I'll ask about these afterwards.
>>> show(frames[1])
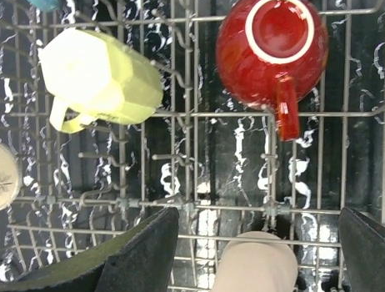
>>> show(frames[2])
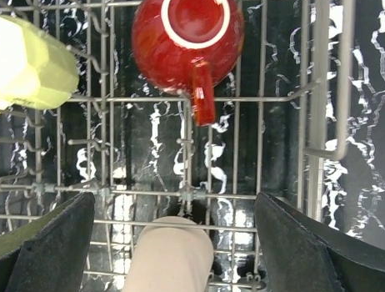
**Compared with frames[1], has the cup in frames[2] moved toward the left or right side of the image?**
Left.

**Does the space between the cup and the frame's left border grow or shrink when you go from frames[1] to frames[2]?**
Shrink.

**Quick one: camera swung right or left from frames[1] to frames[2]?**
Right.

